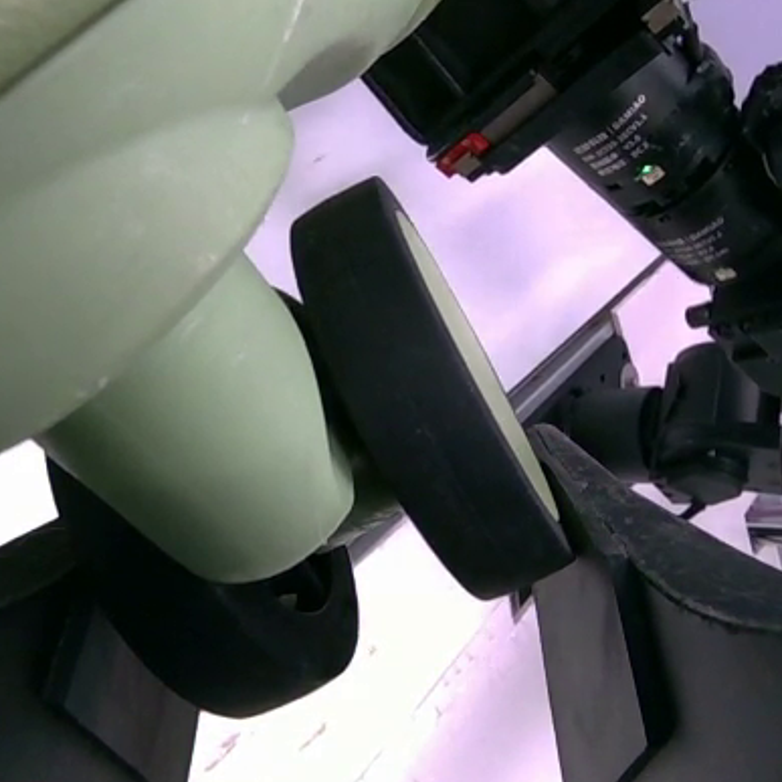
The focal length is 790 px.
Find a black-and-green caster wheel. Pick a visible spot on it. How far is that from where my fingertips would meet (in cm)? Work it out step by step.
Where the fingertips would meet: pixel (376, 441), depth ≈ 14.9 cm
Black-and-green caster wheel: pixel (423, 384), depth ≈ 8.6 cm
Ahead = object depth - fingertip depth = 8.6 - 14.9 = -6.3 cm
Right of the fingertips ≈ 0.8 cm
Down from the fingertips ≈ -1.3 cm
Straight-line distance = sqrt(ahead^2 + right^2 + down^2) = sqrt((-6.3)^2 + 0.8^2 + (-1.3)^2) = 6.5 cm
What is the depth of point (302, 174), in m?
0.383
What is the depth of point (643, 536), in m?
0.090
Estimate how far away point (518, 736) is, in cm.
47.7
